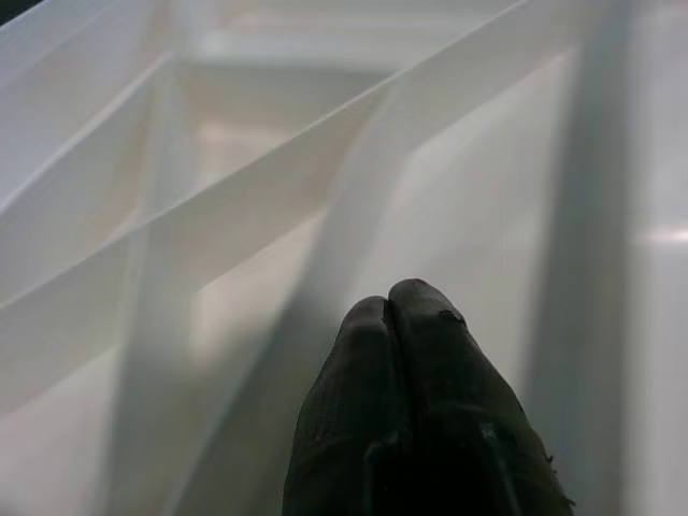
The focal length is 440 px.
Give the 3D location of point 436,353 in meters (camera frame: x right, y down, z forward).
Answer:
(0.013, 0.014, 0.066)

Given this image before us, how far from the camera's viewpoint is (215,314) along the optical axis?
11.8 cm

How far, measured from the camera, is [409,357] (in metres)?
0.068

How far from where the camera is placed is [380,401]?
6.0cm

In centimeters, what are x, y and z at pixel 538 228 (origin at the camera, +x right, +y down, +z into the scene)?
(5.0, -0.8, 11.6)

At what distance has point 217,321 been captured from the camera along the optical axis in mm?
117

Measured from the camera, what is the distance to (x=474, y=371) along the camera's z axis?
0.208ft

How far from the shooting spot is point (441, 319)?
7.4 cm

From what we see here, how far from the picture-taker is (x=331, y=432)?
5.9 cm

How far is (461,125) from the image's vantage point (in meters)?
0.138

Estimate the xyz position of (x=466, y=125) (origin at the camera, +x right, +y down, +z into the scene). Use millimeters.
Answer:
(37, -42, 137)

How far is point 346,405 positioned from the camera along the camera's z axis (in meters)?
0.061
